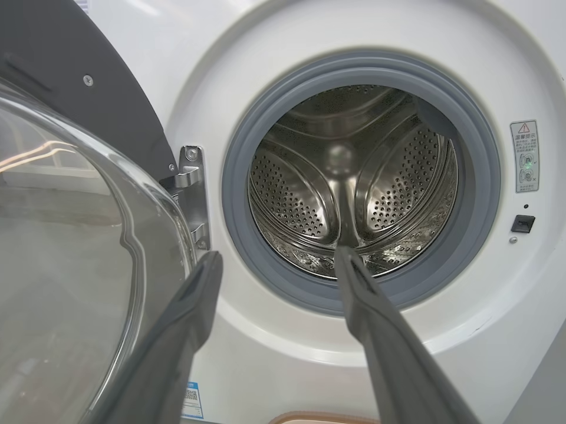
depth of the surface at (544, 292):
32.0 cm.
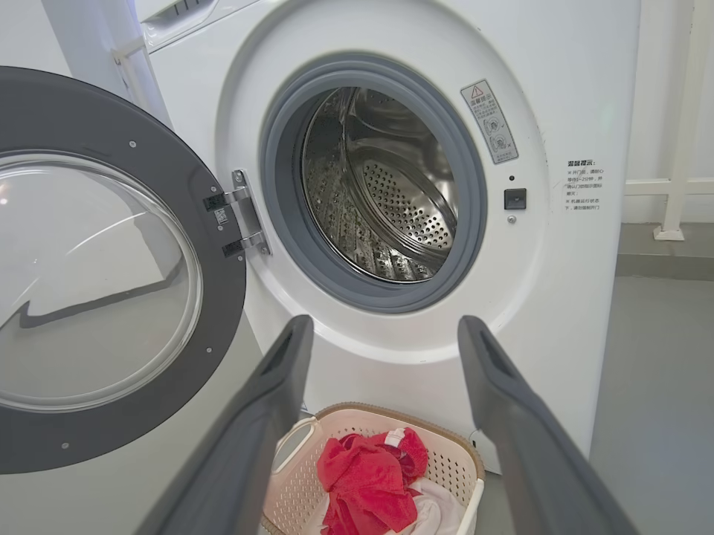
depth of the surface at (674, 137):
80.2 cm.
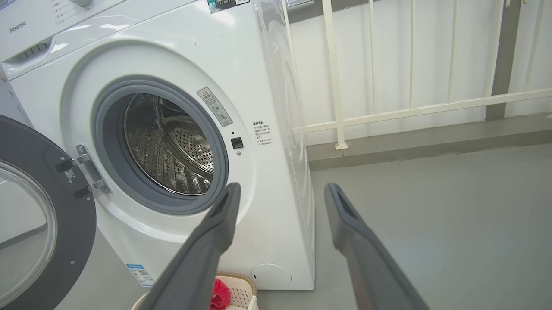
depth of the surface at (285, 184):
40.1 cm.
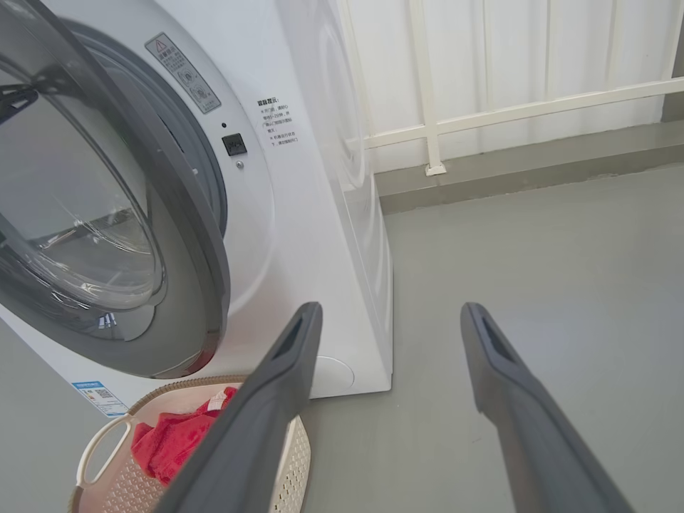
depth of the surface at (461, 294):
72.0 cm.
